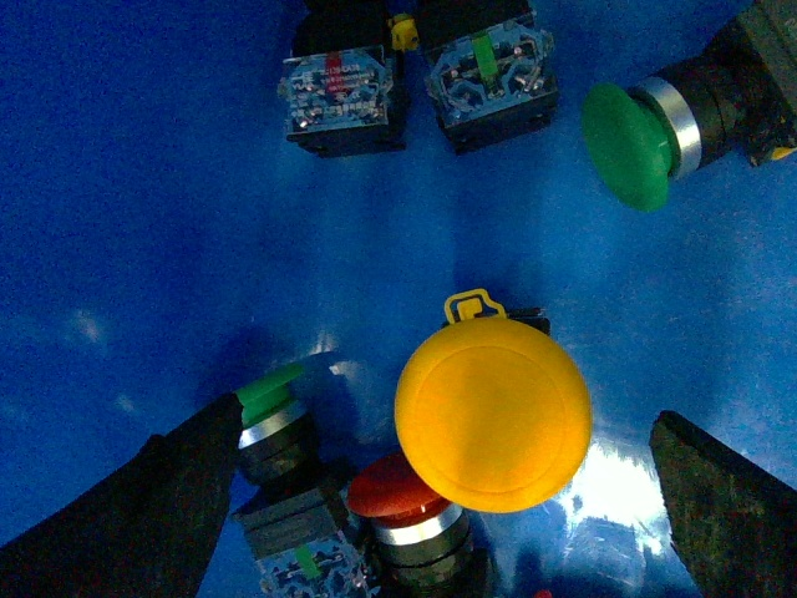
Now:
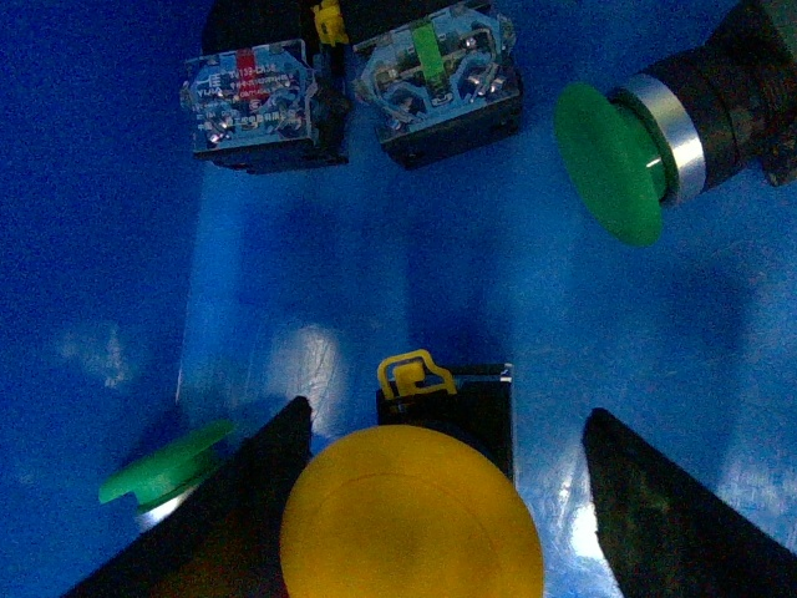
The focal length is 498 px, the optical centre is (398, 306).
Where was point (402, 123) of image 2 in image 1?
[462, 113]
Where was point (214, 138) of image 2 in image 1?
[303, 124]
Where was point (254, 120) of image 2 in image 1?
[340, 109]
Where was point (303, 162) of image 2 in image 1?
[371, 146]
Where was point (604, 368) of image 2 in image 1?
[618, 315]
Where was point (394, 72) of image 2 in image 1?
[455, 73]
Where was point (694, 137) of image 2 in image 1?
[693, 125]
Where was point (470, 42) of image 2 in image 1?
[517, 51]
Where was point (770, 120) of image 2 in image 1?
[749, 113]
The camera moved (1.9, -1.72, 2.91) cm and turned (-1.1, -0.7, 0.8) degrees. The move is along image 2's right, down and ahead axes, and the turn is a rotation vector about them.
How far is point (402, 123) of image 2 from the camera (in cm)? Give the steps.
Same point in image 1: (462, 113)
Lens distortion: small
With the camera's turn undone = (462, 113) rotated by (1.1, 0.7, -0.8) degrees = (466, 101)
Shift in x = 466 - 402 = 64 px
Pixels from centre = 466 - 398 = 68 px
Depth = (focal length * move right - pixels from centre * move ahead) / shift = (498 * 1.9 - 68 * 2.91) / 64 = (946.2 - 197.88) / 64 = 748.32 / 64 = 11.7 cm
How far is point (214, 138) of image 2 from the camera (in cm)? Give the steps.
Same point in image 1: (303, 124)
Lens distortion: small
With the camera's turn undone = (303, 124) rotated by (1.1, 0.7, -0.8) degrees = (306, 115)
Shift in x = 306 - 214 = 92 px
Pixels from centre = 306 - 398 = -92 px
Depth = (focal length * move right - pixels from centre * move ahead) / shift = (498 * 1.9 - (-92) * 2.91) / 92 = (946.2 - (-267.72)) / 92 = 1213.92 / 92 = 13.2 cm
